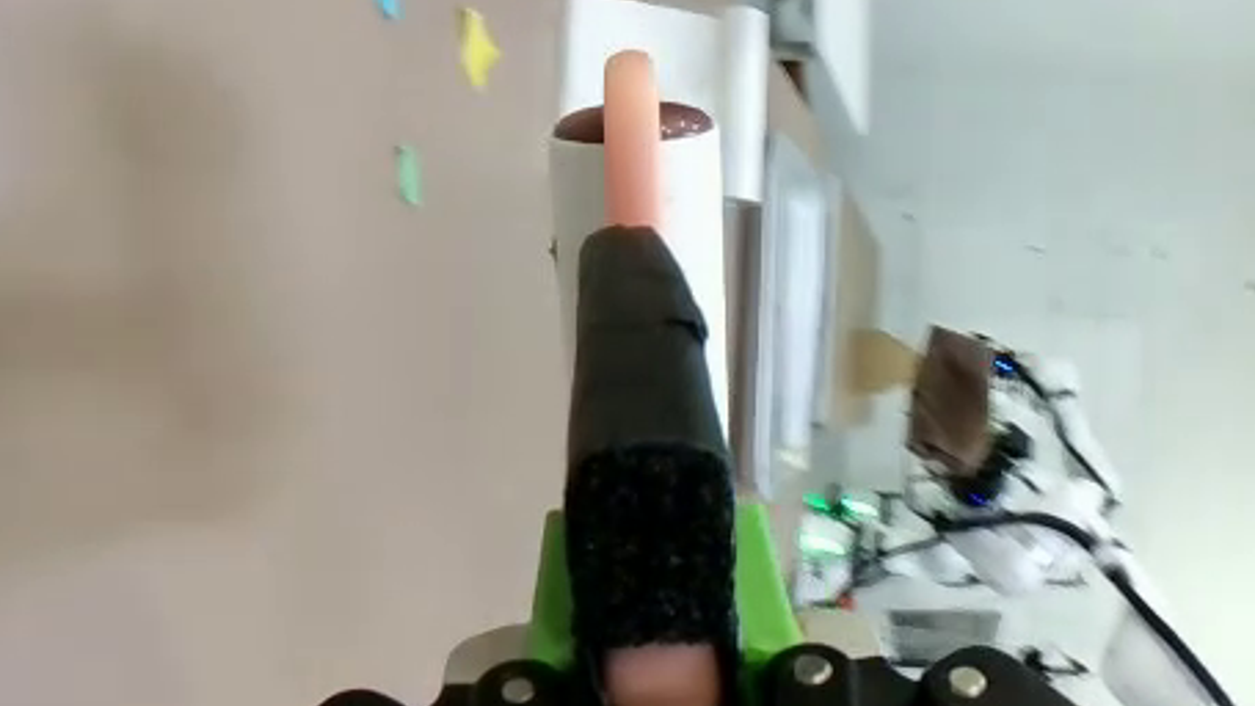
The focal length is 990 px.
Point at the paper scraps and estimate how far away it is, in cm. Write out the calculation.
Location: (478, 45)
Edges: (479, 12), (479, 86)
Apparent span = 86 - 12 = 74 px
Actual span ≈ 3.3 cm
Distance = focal length × actual span / apparent span = 990 × 3.3 / 74 = 44.1 cm
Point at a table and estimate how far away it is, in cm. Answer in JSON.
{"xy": [125, 318], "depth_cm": 24.2}
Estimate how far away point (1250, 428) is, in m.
3.543
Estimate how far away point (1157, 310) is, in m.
3.693
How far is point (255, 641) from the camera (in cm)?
29.2
